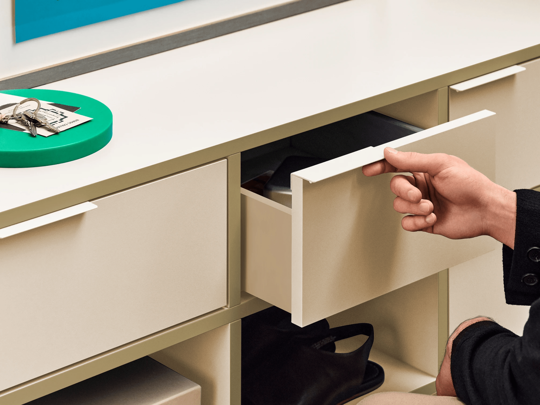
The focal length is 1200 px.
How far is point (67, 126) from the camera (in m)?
1.76
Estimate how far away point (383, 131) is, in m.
2.11
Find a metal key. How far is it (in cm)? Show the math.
Location: (39, 120)
Edge pixels: (23, 112), (59, 131)
Apparent span = √((59 − 23)² + (131 − 112)²) = 41 px
Real span ≈ 6.0 cm
Depth = focal length × real span / apparent span = 1200 × 6.0 / 41 = 175.6 cm
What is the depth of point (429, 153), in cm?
183.1
